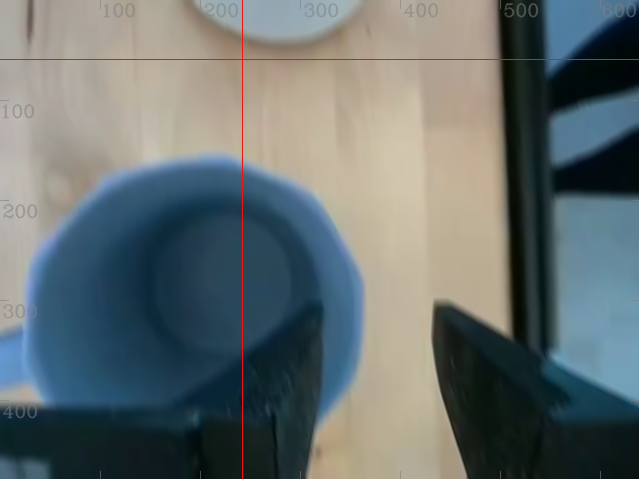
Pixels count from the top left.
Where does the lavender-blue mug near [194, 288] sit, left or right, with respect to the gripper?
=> left
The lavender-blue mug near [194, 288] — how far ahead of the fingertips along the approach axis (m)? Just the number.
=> 0.090
